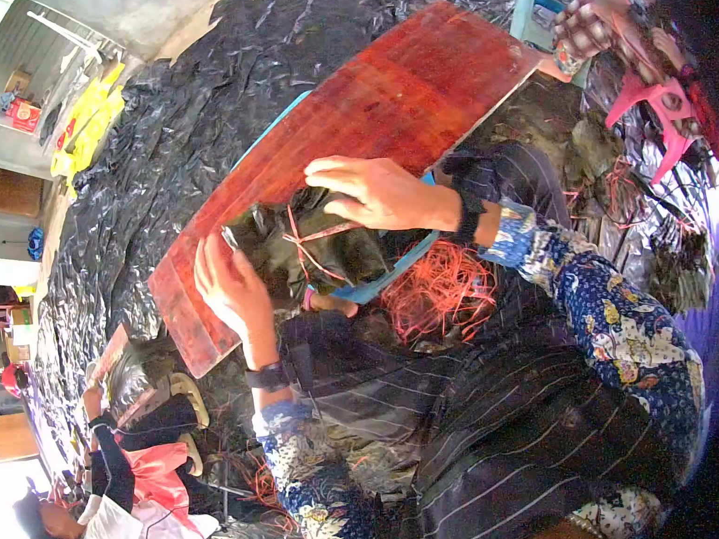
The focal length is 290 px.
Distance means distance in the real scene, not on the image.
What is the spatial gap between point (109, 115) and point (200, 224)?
175.9cm

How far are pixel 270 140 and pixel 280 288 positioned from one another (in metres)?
0.262

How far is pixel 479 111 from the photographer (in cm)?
37.9

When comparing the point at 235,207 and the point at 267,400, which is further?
the point at 235,207

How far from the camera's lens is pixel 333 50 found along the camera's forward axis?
0.917m

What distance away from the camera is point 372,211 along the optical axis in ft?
0.995

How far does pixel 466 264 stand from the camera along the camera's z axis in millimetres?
782

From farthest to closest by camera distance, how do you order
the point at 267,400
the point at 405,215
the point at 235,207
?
1. the point at 235,207
2. the point at 267,400
3. the point at 405,215

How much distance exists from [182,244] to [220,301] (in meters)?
0.229

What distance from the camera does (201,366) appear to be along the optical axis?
0.462 m

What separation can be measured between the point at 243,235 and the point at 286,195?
0.092 m

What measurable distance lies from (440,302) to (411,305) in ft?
0.274

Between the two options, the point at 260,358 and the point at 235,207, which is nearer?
the point at 260,358

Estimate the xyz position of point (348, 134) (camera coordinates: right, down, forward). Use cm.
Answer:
(-1.1, -20.9, 41.2)

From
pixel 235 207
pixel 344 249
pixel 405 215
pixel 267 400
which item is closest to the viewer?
pixel 405 215

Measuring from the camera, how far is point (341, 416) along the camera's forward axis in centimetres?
41.9

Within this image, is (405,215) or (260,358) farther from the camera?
(260,358)

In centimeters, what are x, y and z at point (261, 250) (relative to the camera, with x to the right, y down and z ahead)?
(-14.9, -3.0, 42.2)

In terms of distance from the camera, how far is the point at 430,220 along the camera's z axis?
11.56 inches

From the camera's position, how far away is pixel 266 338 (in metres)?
0.346

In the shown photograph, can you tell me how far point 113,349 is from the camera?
64.7cm

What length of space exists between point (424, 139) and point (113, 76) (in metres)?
2.210

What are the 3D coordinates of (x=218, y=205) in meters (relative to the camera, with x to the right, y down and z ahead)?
(-0.252, -0.116, 0.465)
